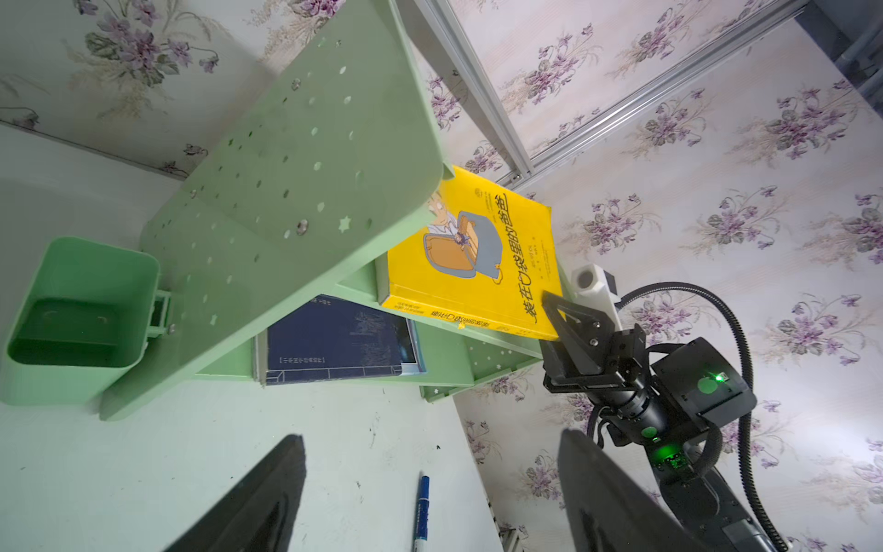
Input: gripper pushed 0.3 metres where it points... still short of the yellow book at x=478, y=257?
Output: no
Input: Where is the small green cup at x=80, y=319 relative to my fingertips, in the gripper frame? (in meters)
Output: left by 0.31, down by 0.07, forward by 0.17
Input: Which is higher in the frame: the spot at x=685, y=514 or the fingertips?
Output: the fingertips
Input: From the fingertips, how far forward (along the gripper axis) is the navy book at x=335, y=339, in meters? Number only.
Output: 0.21
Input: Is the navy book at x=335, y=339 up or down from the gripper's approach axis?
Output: down
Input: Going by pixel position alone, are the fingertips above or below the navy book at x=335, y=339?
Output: below
